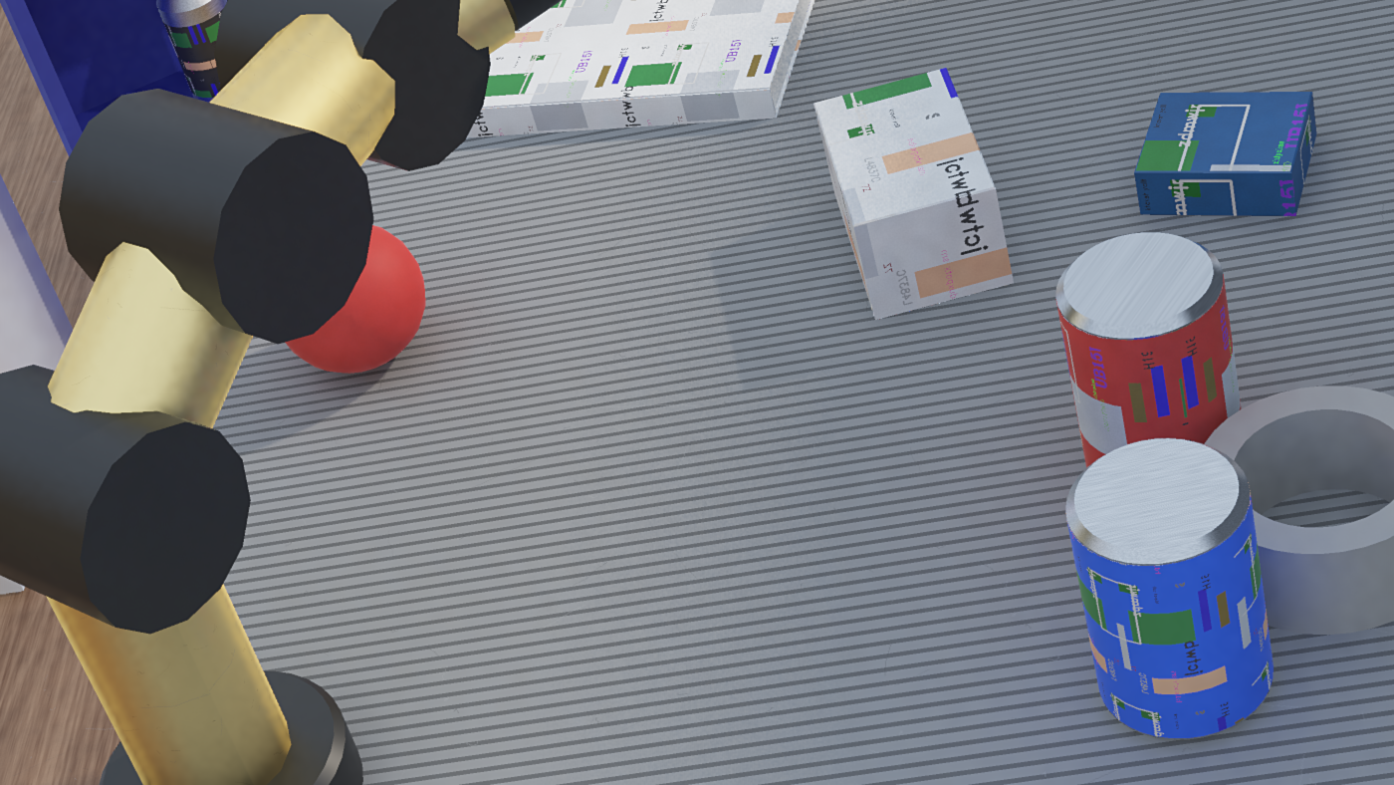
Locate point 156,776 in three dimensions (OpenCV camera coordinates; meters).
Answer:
(-0.233, 0.166, 1.186)

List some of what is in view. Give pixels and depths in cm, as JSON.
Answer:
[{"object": "can", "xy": [1171, 588], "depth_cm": 108.9}]

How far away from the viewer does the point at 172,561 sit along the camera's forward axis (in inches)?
43.43

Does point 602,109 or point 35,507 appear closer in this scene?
point 35,507

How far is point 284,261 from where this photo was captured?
1.110 metres

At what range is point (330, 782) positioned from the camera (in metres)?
1.200

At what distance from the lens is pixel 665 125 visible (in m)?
1.600

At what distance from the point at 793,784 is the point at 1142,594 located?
183mm

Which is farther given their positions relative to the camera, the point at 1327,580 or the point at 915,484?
the point at 915,484

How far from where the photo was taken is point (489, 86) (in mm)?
1638

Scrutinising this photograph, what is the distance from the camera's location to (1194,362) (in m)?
1.204

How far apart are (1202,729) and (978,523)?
0.587ft

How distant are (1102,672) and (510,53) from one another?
66.8cm

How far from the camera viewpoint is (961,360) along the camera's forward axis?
1375 millimetres

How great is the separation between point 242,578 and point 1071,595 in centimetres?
41.9

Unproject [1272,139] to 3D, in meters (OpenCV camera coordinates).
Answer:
(0.295, -0.130, 1.409)

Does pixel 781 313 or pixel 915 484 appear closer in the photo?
pixel 915 484

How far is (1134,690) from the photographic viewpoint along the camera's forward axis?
3.726 ft
